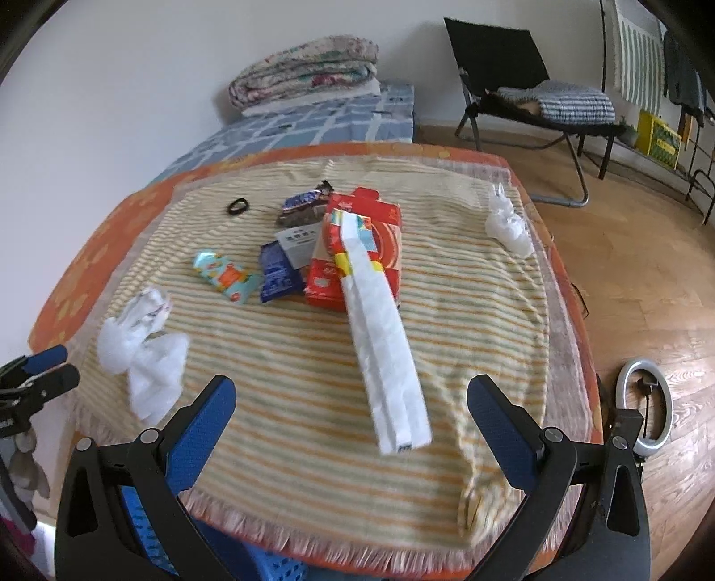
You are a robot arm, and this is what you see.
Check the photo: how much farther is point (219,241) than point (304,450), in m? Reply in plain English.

Point (219,241) sits 0.154 metres further back.

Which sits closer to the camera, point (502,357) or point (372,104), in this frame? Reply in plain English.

It's point (502,357).

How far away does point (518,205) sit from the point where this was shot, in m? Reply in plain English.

Estimated at 0.304 metres.

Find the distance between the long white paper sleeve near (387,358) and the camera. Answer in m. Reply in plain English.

Somewhere near 0.180 metres.

